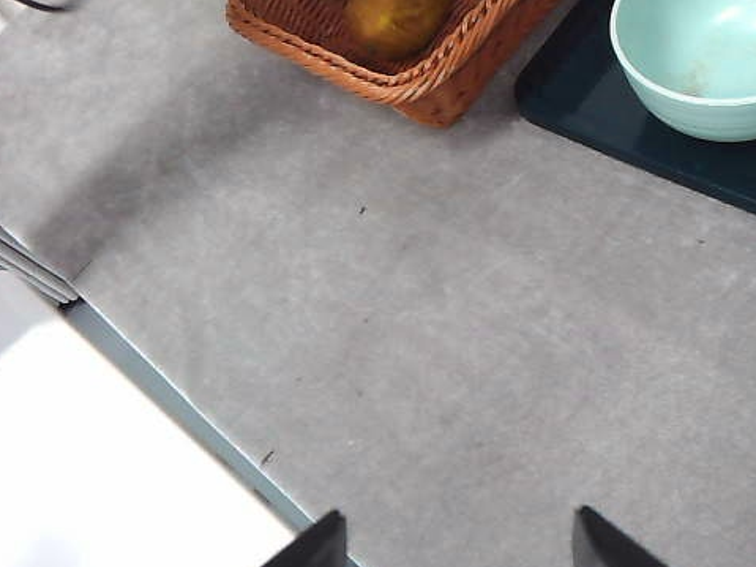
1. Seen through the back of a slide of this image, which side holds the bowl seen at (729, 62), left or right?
Left
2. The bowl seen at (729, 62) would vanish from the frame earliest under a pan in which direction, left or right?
Left
